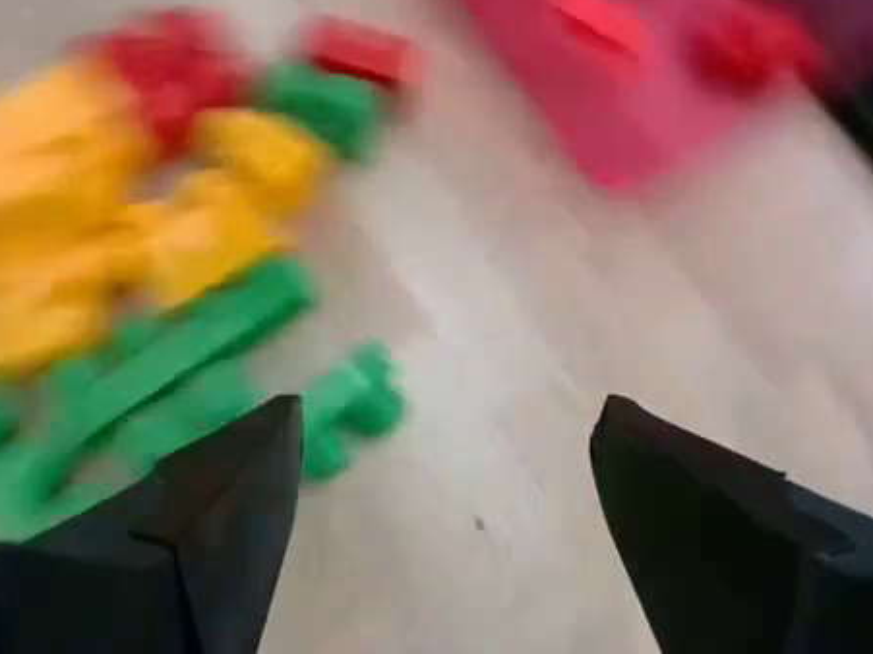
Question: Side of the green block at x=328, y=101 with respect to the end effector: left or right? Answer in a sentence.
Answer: In the photo, the green block at x=328, y=101 is found to the left of the gripper.

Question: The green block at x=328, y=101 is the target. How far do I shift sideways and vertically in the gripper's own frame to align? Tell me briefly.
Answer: Shift 4.4 cm left and 4.4 cm up.

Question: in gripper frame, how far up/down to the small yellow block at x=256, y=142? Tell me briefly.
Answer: Move 2.5 cm up.

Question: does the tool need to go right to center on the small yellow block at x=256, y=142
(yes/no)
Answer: no

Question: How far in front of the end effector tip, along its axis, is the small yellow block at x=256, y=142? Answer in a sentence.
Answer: Ignoring sideways offset, the small yellow block at x=256, y=142 is ahead of the fingertips along the tool axis by 21.7 cm.

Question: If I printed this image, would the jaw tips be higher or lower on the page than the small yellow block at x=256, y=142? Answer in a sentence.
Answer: The jaw tips are lower in the image.

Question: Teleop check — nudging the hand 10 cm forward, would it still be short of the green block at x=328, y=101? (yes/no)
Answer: yes

